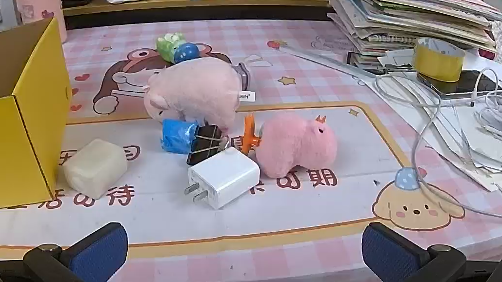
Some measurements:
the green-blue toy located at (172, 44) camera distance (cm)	54.4
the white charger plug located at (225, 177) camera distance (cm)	32.3
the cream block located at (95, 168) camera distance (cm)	32.5
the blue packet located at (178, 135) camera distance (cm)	38.0
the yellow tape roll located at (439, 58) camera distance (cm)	50.1
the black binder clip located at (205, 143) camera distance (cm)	36.9
